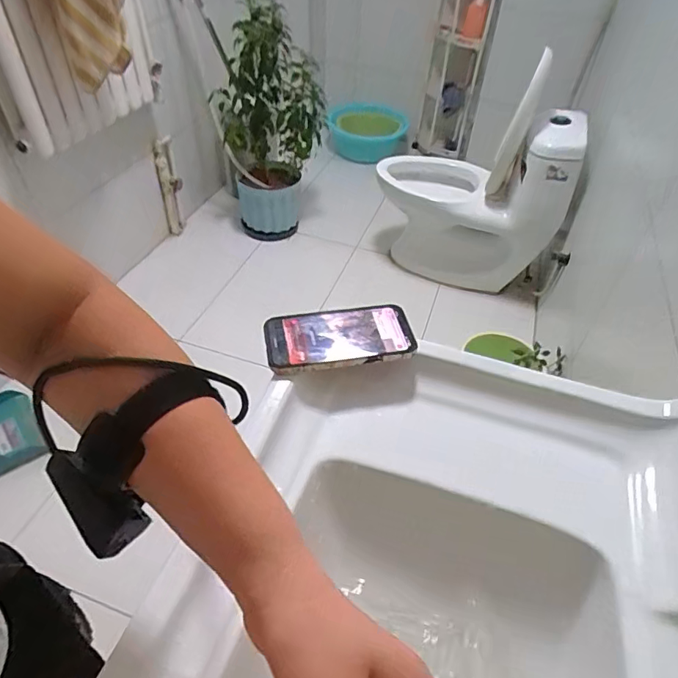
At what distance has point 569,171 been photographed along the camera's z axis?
1304mm

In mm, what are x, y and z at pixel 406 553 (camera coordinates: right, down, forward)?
(66, 209, 478)

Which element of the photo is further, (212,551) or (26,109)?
(26,109)

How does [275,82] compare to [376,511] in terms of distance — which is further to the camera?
[275,82]

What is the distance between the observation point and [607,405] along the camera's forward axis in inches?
20.10

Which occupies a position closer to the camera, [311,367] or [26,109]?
[311,367]

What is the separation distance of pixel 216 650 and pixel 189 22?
1681mm

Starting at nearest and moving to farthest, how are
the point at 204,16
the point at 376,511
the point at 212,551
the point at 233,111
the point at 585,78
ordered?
the point at 212,551, the point at 376,511, the point at 585,78, the point at 204,16, the point at 233,111

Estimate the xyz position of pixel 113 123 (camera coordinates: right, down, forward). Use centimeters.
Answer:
(-65.5, -62.6, 142.6)

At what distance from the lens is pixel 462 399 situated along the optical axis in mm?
532

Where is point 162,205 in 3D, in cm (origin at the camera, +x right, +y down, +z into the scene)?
(-65.2, -49.5, 181.3)

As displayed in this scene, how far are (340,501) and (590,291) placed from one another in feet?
4.502

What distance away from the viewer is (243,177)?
184.6cm

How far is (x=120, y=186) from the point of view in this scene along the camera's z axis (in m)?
1.626

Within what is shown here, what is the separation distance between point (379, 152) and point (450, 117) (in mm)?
324

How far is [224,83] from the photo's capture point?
1609 millimetres

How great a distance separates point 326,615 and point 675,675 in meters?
0.328

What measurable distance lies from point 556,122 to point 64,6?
1224mm

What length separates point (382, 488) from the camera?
0.484 meters

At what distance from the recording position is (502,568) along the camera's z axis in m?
0.451

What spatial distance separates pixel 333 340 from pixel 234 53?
138.3 cm

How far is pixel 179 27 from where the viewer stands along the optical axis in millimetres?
1512

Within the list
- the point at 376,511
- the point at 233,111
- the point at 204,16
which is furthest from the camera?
the point at 233,111
